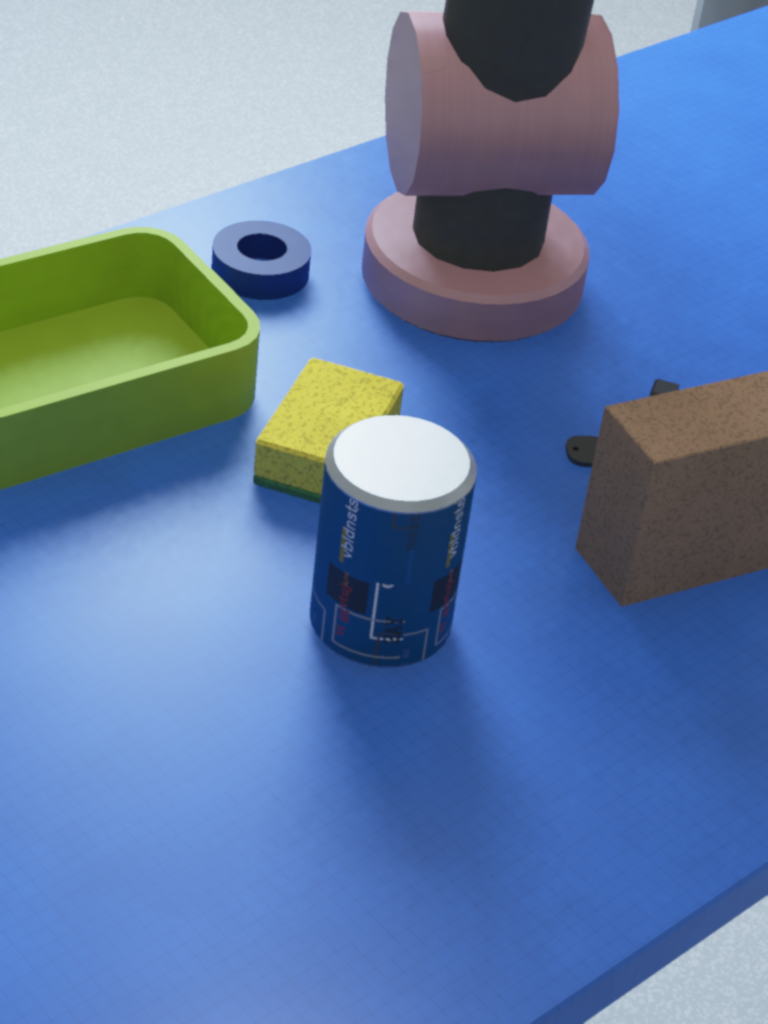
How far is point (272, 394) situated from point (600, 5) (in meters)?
2.420

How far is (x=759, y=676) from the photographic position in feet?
3.505

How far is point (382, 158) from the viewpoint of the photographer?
143.6cm

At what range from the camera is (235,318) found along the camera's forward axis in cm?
119.7

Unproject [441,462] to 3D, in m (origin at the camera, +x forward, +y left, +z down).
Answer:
(1.001, -0.028, -0.024)

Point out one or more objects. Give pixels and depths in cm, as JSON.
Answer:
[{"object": "sponge", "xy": [316, 422], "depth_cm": 114.5}]

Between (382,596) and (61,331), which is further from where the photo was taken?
(61,331)

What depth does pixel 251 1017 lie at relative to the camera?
0.874 metres

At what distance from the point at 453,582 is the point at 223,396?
219mm

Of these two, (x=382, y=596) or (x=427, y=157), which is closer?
(x=382, y=596)

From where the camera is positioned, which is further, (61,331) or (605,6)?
(605,6)

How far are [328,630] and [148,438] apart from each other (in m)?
0.190

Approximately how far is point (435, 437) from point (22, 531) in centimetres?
23.7

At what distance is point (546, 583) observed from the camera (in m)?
1.108

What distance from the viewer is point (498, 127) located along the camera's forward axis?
1.197m

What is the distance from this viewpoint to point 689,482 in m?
1.058

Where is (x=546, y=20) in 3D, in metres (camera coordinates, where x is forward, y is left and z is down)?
(1.155, -0.091, -0.275)

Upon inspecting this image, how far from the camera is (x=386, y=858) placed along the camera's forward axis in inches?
37.37
